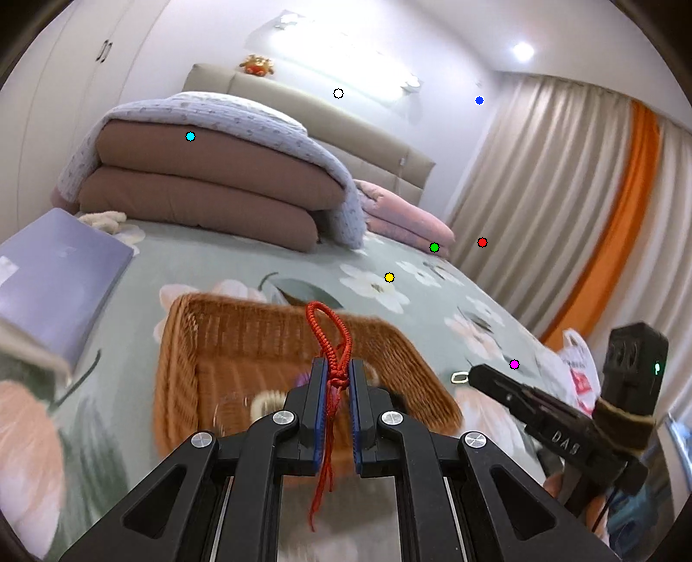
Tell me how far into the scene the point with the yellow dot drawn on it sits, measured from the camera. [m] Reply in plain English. Roughly 0.78 m from the viewpoint.
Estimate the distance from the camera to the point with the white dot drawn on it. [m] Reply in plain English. 1.48 m.
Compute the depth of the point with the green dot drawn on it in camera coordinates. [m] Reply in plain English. Depth: 1.52 m.
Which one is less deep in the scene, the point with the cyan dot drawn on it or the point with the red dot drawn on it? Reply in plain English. The point with the cyan dot drawn on it, by the look of it.
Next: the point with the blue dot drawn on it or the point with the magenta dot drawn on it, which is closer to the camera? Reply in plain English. The nearer one is the point with the magenta dot drawn on it.
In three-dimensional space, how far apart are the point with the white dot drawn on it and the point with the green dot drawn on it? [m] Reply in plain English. My estimate is 1.27 m.
